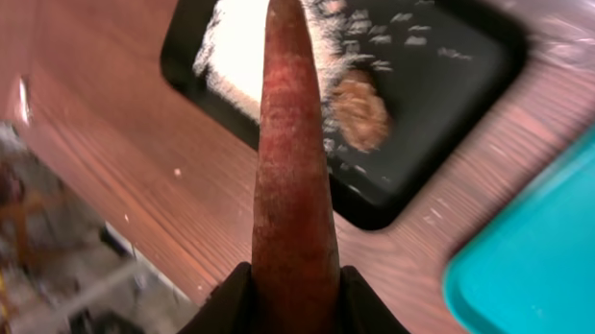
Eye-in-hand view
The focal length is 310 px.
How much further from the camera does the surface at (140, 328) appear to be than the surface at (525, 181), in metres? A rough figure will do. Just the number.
1.43
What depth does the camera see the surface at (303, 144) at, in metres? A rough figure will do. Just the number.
0.09
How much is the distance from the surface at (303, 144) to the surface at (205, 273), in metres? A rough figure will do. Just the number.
0.38
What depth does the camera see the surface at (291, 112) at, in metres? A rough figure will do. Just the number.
0.10
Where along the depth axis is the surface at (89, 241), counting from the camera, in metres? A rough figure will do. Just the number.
1.80
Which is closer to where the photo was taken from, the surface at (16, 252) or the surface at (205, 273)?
surface at (205, 273)
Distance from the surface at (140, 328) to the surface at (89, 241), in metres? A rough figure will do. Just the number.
0.59
